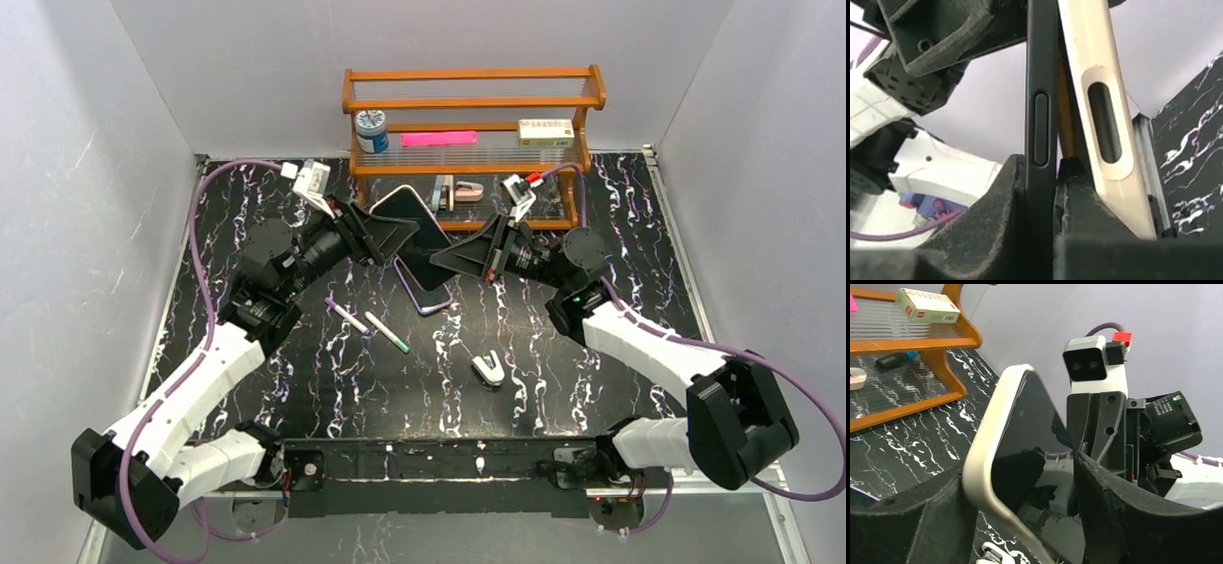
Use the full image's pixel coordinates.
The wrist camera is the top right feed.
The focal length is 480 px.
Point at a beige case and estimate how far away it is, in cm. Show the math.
Location: (1092, 60)
Endpoints: (1066, 45), (1114, 37)
Size in the image = sqrt((1114 - 1066)**2 + (45 - 37)**2) = 49 px
Real size ~ 1.1 cm
Distance from the camera = focal length * real size / size in the image = 480 * 1.1 / 49 = 10.8 cm
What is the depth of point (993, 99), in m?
0.80
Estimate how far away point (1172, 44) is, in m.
0.75
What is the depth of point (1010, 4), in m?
0.22
